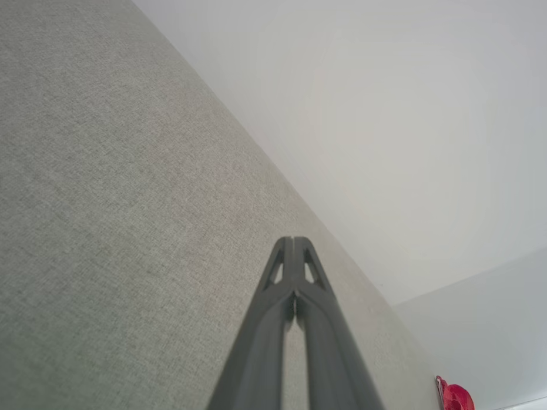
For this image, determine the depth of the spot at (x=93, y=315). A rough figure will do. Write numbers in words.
Sixteen centimetres
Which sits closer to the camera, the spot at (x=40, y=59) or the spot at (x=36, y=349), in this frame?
The spot at (x=36, y=349)
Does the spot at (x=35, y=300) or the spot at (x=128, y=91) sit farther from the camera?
The spot at (x=128, y=91)
